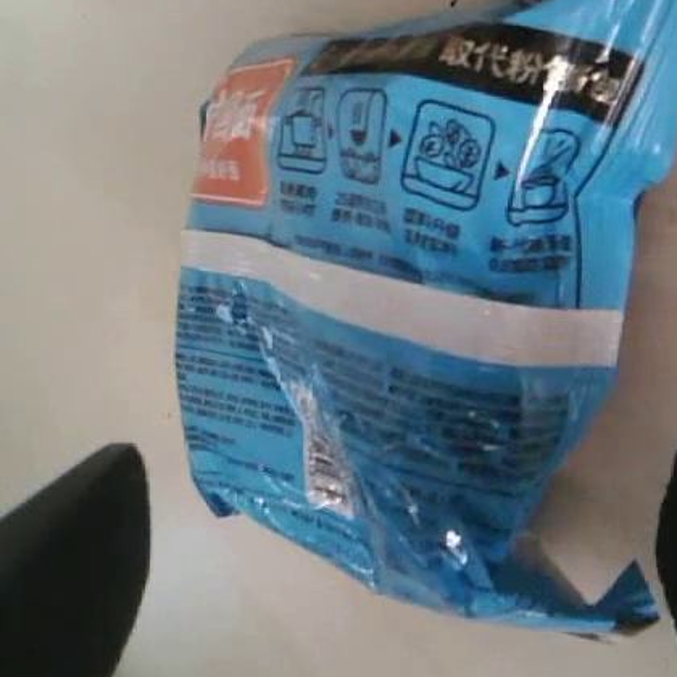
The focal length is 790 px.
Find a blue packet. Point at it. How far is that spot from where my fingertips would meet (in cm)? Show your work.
Where the fingertips would meet: pixel (406, 499), depth ≈ 12.0 cm
Blue packet: pixel (410, 232), depth ≈ 13.8 cm
Ahead = object depth − fingertip depth = 13.8 − 12.0 = 1.8 cm
Right of the fingertips ≈ 0.1 cm
Down from the fingertips ≈ -4.2 cm
Distance = √(ahead² + right² + down²) = √(1.8² + 0.1² + (-4.2)²) = 4.6 cm
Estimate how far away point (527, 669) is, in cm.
19.0
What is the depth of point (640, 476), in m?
0.163
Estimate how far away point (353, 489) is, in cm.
15.9
